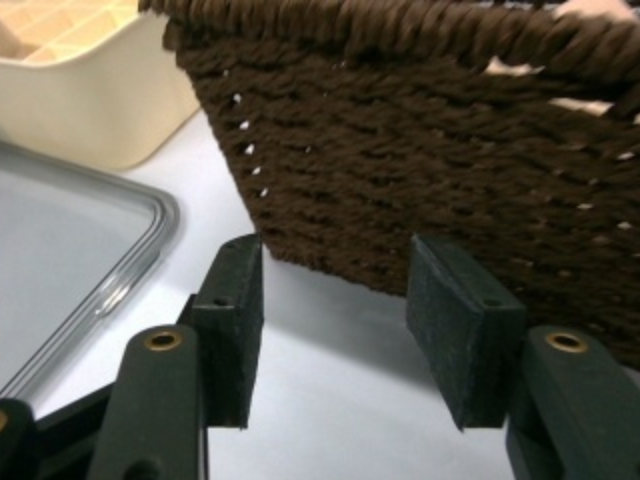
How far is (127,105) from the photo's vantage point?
0.243 metres

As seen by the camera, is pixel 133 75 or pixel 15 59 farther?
pixel 15 59

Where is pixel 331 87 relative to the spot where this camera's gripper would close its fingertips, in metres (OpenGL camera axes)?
(0.000, 0.047, -0.003)

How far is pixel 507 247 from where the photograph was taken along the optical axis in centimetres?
13.6

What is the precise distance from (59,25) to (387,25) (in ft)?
1.245

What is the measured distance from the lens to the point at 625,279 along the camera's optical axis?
0.124 metres

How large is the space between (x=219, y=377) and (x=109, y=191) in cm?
22.1

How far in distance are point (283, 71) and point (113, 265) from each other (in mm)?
150

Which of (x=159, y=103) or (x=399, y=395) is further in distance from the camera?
(x=159, y=103)

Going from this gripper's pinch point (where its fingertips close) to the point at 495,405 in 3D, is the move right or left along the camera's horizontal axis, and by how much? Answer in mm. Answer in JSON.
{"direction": "right", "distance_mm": 27}

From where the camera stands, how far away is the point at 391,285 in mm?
176

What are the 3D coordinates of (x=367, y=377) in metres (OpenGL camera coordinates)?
(0.017, -0.051, -0.163)

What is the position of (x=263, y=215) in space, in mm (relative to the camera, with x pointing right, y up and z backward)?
(-25, 11, -186)

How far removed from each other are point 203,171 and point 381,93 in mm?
171

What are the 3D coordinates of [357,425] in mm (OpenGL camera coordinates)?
(13, -64, -152)

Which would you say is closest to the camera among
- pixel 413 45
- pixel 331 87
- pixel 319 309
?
pixel 413 45

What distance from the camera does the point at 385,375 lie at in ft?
0.532

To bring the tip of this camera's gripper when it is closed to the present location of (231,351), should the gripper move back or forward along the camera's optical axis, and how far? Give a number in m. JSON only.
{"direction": "back", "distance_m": 0.040}

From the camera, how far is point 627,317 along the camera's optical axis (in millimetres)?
134

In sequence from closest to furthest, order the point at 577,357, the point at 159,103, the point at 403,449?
the point at 577,357, the point at 403,449, the point at 159,103

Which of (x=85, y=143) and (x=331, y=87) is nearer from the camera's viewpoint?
(x=331, y=87)

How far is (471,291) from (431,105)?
1.99 inches

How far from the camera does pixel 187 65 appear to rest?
0.132 m

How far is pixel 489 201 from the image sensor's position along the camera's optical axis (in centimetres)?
12.6

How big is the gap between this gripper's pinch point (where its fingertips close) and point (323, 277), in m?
0.083

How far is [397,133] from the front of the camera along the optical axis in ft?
0.393

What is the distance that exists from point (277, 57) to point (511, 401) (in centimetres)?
9.5
